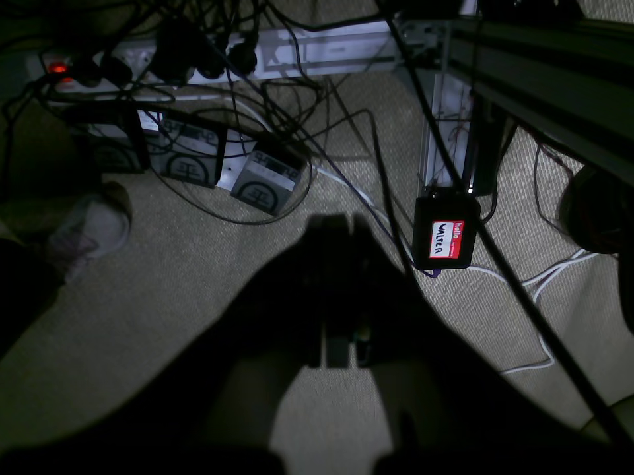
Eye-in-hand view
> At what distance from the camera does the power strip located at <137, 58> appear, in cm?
44.7 centimetres
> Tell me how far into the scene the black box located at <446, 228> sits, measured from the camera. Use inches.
22.7 inches
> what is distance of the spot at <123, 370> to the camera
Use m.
0.932 metres
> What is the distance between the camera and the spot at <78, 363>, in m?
0.937 metres
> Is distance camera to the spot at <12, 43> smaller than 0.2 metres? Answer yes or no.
no
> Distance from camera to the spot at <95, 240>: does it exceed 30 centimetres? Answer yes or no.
yes
